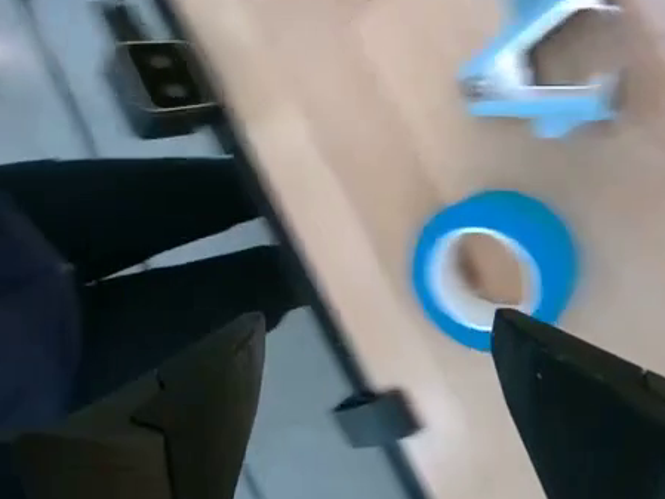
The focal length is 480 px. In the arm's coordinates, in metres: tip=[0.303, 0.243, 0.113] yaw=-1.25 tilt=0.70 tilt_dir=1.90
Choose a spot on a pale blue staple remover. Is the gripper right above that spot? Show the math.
Pale blue staple remover: at (504, 94)
Where the gripper would land: (512, 239)
Offset right in the image ≈ -0.014 m
Offset up in the image ≈ 0.048 m
Image right, in the arm's axes = (cos(yaw), sin(yaw)) = (cos(-1.25), sin(-1.25)) = (0.315, -0.949)
Image up, in the arm's axes = (-sin(yaw), cos(yaw)) = (0.949, 0.315)
Move = offset right × image right + offset up × image up = -0.014 × (0.315, -0.949) + 0.048 × (0.949, 0.315) = (0.041, 0.028) m
Goal = tip + move = (0.303, 0.243) + (0.041, 0.028) = (0.344, 0.271) m
Distance to move = √(0.041² + 0.028²) = 0.050 m
Lined up (within 0.02 m)? 0.050 ≥ 0.02, so no
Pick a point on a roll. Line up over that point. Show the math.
Roll: at (504, 215)
Where the gripper would land: (512, 239)
Offset right in the image ≈ -0.005 m
Offset up in the image ≈ 0.008 m
Image right, in the arm's axes = (cos(yaw), sin(yaw)) = (cos(-1.25), sin(-1.25)) = (0.315, -0.949)
Image up, in the arm's axes = (-sin(yaw), cos(yaw)) = (0.949, 0.315)
Move = offset right × image right + offset up × image up = -0.005 × (0.315, -0.949) + 0.008 × (0.949, 0.315) = (0.006, 0.007) m
Goal = tip + move = (0.303, 0.243) + (0.006, 0.007) = (0.309, 0.250) m
Distance to move = √(0.006² + 0.007²) = 0.009 m
Lined up to begin with (within 0.02 m)? 0.009 < 0.02, so yes
